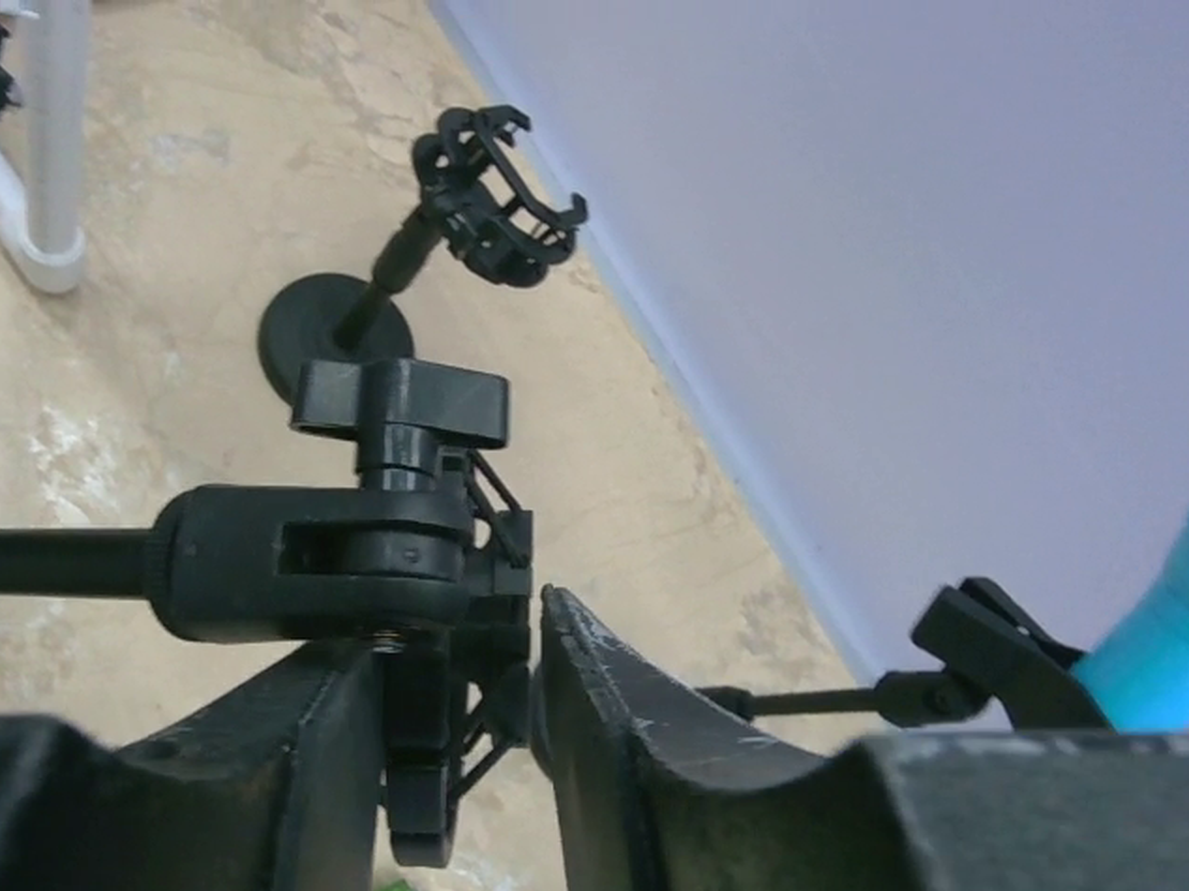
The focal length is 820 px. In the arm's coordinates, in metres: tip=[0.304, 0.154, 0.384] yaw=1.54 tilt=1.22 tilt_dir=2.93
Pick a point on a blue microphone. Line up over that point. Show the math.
Blue microphone: at (1173, 661)
Going straight down, the gripper lands at: (190, 716)
Gap right in the picture ≈ 0.259 m
Gap up in the picture ≈ 0.002 m
Picture right, in the arm's axes = (cos(yaw), sin(yaw)) = (cos(1.54), sin(1.54)) = (0.031, 1.000)
Picture up, in the arm's axes = (-sin(yaw), cos(yaw)) = (-1.000, 0.031)
Move = gap right · picture right + gap up · picture up = 0.259 · (0.031, 1.000) + 0.002 · (-1.000, 0.031) = (0.006, 0.259) m
Goal = tip + move = (0.304, 0.154) + (0.006, 0.259) = (0.310, 0.413) m
Length of the move = √(0.006² + 0.259²) = 0.259 m
Lined up before the move (within 0.02 m)? 0.259 ≥ 0.02, so no
